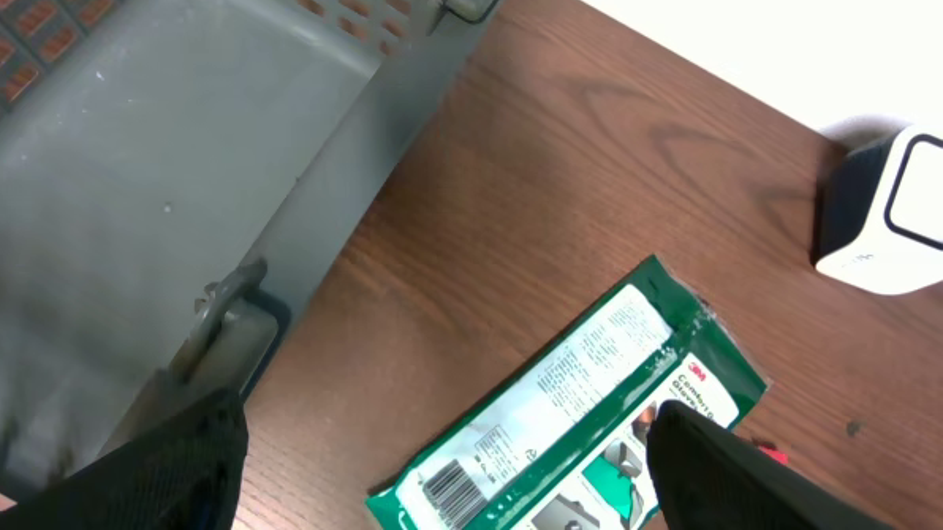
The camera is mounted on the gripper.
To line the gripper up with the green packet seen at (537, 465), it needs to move 2.6 in to the right.
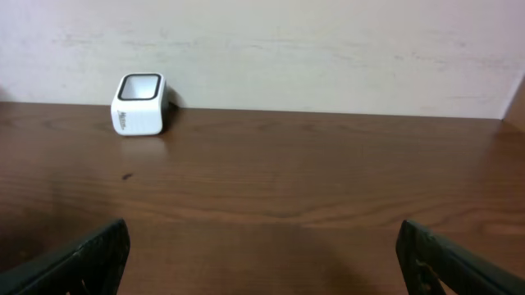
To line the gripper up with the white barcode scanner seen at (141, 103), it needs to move 8.4 in to the left.
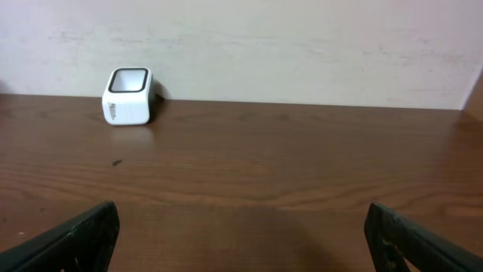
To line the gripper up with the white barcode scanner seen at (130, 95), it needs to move 8.4 in to the left.
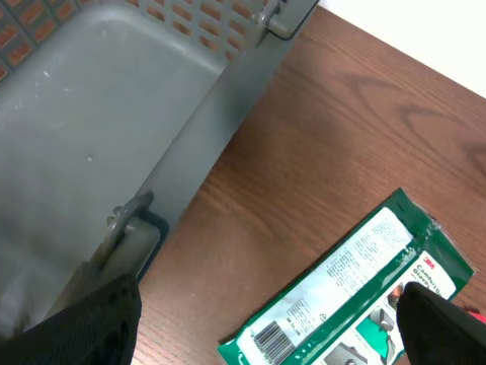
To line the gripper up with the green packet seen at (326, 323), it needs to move 2.6 in to the right.
